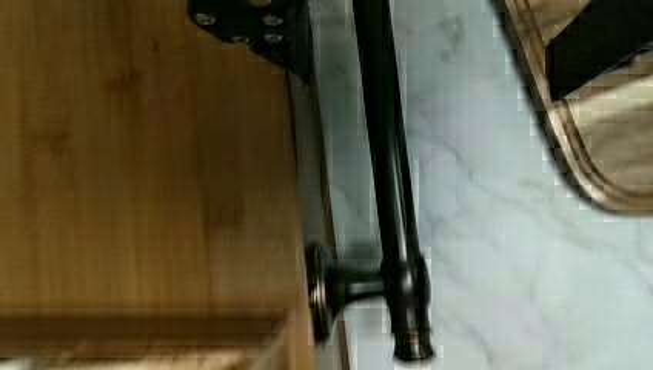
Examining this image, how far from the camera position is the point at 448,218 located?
1.140 ft

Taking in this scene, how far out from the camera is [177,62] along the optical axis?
0.797ft

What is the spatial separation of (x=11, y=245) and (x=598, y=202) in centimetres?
35.5

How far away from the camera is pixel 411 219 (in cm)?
27.3

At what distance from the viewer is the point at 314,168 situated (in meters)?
0.30

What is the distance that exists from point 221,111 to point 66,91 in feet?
0.28

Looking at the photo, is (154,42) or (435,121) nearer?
(154,42)

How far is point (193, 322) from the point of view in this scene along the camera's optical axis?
0.727 feet

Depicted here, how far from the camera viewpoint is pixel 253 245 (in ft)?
0.76

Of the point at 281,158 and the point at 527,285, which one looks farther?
the point at 527,285

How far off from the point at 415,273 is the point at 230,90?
0.461ft

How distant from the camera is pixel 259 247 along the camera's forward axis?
0.762ft

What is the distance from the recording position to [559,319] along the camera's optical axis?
1.095ft

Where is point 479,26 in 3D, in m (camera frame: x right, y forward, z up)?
(0.107, 0.349, 0.112)

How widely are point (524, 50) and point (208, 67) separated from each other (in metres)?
0.22

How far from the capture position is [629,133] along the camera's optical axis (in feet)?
1.05

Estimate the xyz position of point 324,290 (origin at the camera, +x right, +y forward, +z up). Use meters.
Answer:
(-0.005, 0.252, -0.059)

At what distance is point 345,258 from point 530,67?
0.19 meters

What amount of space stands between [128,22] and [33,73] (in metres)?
0.06

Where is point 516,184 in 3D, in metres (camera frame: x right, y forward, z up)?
(0.132, 0.343, -0.003)

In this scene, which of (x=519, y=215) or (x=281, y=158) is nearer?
(x=281, y=158)
